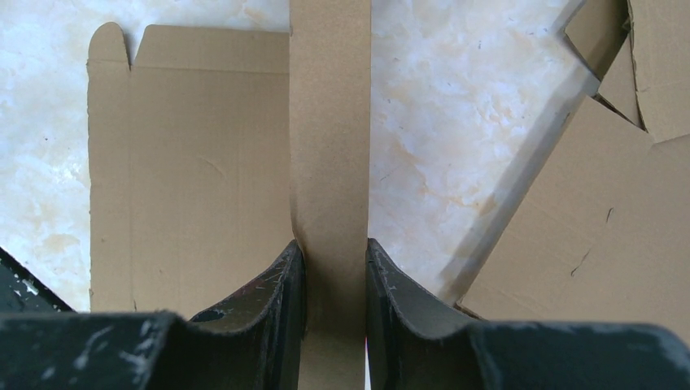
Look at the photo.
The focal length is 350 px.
Would a gripper nudging the plain brown corrugated paper box @ (587, 262) straight to the image's vertical midline push it left or right?
left
Compared with the spot now at the image centre, does the plain brown corrugated paper box @ (587, 262) slip out of the picture later or earlier when the camera turns left?
earlier
